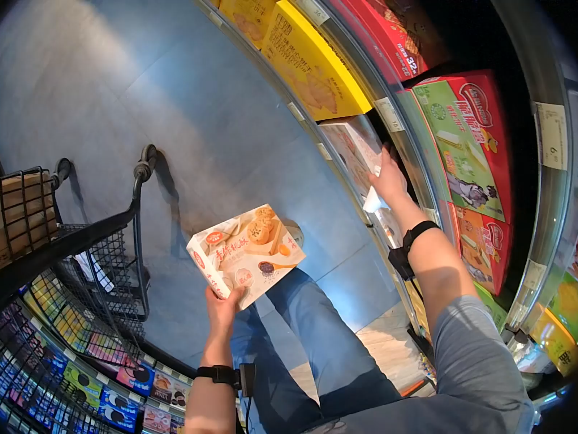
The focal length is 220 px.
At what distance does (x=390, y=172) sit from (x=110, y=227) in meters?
0.68

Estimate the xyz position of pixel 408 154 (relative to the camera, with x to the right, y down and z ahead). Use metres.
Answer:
(0.230, -0.119, 0.369)

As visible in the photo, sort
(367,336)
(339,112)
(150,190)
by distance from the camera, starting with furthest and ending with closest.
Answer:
1. (367,336)
2. (150,190)
3. (339,112)

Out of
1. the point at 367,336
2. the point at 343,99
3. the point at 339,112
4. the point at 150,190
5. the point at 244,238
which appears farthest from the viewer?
the point at 367,336

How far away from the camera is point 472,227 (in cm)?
32.0

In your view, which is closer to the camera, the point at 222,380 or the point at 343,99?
the point at 222,380

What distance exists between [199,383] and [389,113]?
1.848 ft

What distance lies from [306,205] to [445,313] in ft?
2.46

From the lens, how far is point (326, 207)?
3.115 ft

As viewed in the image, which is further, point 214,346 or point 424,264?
point 214,346

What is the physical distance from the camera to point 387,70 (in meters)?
0.26

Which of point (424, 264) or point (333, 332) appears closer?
point (424, 264)

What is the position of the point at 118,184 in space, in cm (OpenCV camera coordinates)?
(-67.2, -13.2, 68.5)

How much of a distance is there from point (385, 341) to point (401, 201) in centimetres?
179.5

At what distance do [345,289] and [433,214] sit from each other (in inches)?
35.64

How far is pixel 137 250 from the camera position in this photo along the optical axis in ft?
2.19

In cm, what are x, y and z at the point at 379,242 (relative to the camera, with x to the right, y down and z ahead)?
(38.9, 10.9, 90.2)

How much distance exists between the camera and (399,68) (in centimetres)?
24.3

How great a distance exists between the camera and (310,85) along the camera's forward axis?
1.507ft

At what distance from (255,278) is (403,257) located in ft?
1.07

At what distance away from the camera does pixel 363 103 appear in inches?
14.16

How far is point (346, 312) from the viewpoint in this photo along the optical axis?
133.2 cm

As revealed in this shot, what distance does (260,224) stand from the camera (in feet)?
1.97
